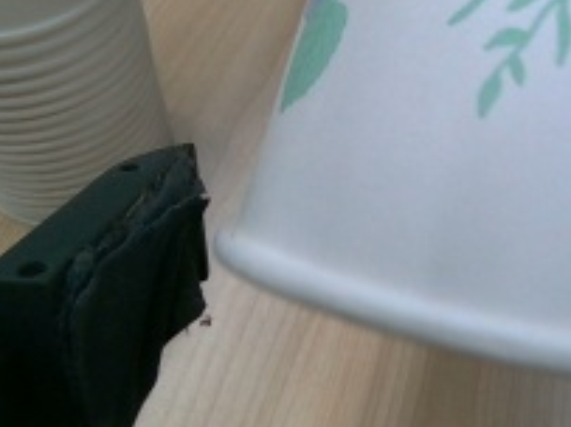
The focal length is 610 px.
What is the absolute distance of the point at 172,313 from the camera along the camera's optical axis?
0.093m

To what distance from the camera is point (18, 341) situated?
7.3 cm

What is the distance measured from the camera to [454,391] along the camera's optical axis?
8.40 inches

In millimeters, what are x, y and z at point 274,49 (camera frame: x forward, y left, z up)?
(299, 5, 80)

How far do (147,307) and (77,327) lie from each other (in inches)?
0.55

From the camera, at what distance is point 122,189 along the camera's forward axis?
0.289ft

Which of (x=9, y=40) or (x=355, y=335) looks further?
(x=355, y=335)

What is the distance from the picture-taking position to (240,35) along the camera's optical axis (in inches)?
11.95

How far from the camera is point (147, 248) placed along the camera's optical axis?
8.4 centimetres

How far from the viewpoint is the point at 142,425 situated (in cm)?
21.1

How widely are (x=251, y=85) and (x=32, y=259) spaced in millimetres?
222

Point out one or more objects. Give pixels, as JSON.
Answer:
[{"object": "cup", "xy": [541, 110]}]

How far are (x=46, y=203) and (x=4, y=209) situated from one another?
2.2cm

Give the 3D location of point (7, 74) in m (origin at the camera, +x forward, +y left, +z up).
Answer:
(0.180, 0.074, 0.038)

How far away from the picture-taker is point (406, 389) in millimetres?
214

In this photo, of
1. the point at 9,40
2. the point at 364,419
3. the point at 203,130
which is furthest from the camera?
the point at 203,130

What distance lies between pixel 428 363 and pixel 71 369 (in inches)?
6.58
